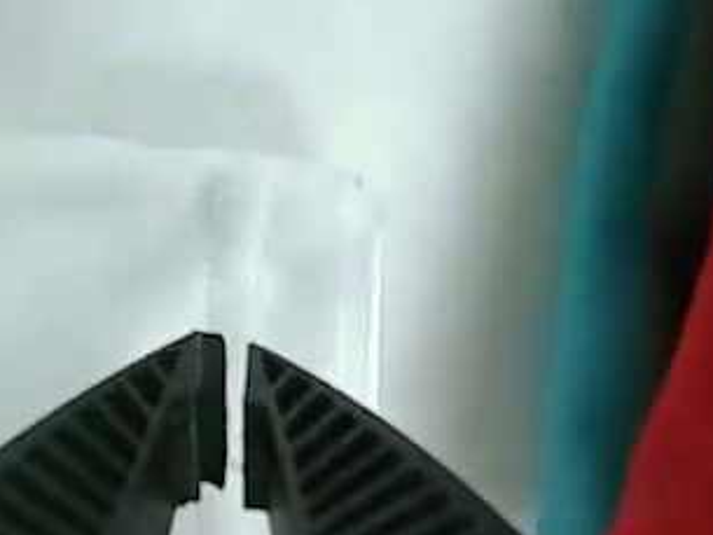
What's the camera depth reading for point (363, 199)? Roughly is fine. -> 17 centimetres
What is the distance between point (480, 272) and point (85, 473), measured point to point? Roughly is fine. -> 8 centimetres
Point (211, 139) is less than 20 centimetres from camera, true? Yes or no? -> yes
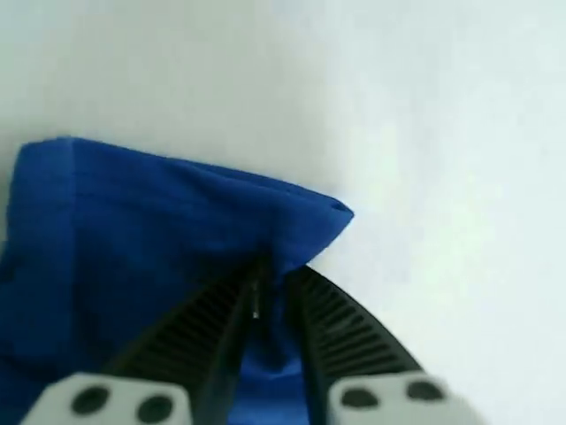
What's the camera depth reading for point (395, 163)? Roughly is fine. -> 13 centimetres
What is the distance between point (512, 377) and point (395, 163), measured point to point? Roughly is fine. -> 9 centimetres
Point (112, 229) is less than 5 centimetres from camera, true? Yes or no? -> no
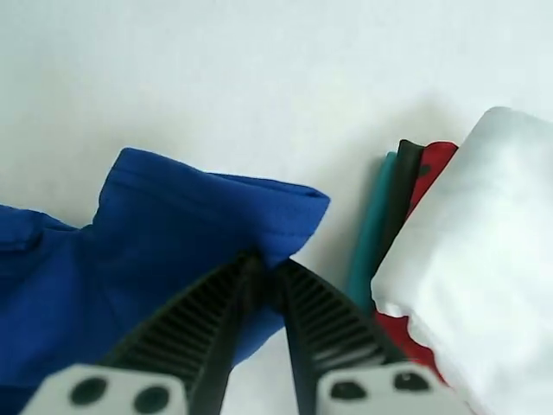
What's the camera depth reading for point (540, 244)? Roughly is fine. -> 17 centimetres
What is the distance between point (540, 244) and point (70, 171), measured point to point? Roughly is fine. -> 24 centimetres
Point (481, 70) is less than 20 centimetres from camera, true? Yes or no? -> no
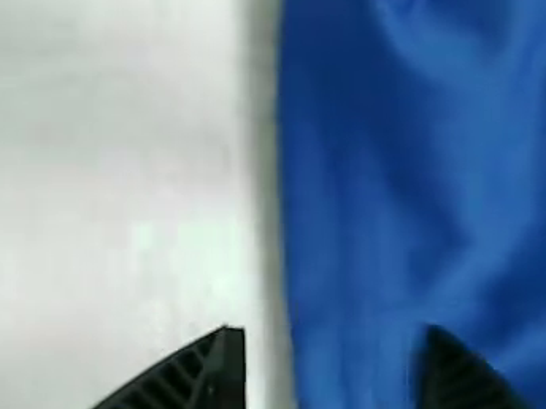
What's the camera depth reading for point (435, 80)? Roughly is fine. -> 14 centimetres
What is the distance between point (238, 370) and point (88, 316), measured point to point? Roughly is fine. -> 7 centimetres
Point (151, 336) is less than 40 centimetres from camera, true? Yes or no? -> yes
